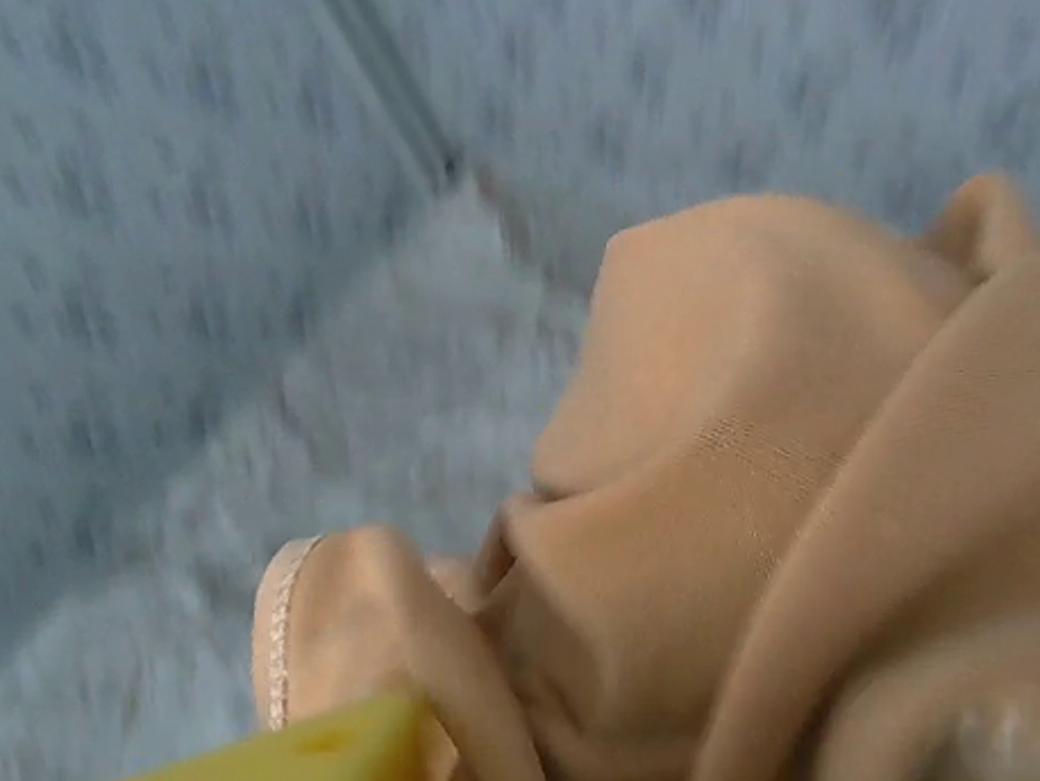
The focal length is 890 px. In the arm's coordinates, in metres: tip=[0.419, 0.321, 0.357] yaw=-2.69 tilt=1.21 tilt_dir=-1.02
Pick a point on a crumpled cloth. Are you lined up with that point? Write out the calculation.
Crumpled cloth: at (800, 598)
Going straight down, the gripper lands: below the image
Error right in the image ~ 0.021 m
Error up in the image ~ 0.002 m
Image right, in the arm's axes = (cos(yaw), sin(yaw)) = (cos(-2.69), sin(-2.69)) = (-0.900, -0.436)
Image up, in the arm's axes = (-sin(yaw), cos(yaw)) = (0.436, -0.900)
Move = error right * image right + error up * image up = 0.021 * (-0.900, -0.436) + 0.002 * (0.436, -0.900) = (-0.018, -0.011) m
Goal = tip + move = (0.419, 0.321) + (-0.018, -0.011) = (0.401, 0.310) m
Distance to move = sqrt((-0.018)**2 + (-0.011)**2) = 0.021 m
Lined up (within 0.02 m)? 0.021 >= 0.02, so no
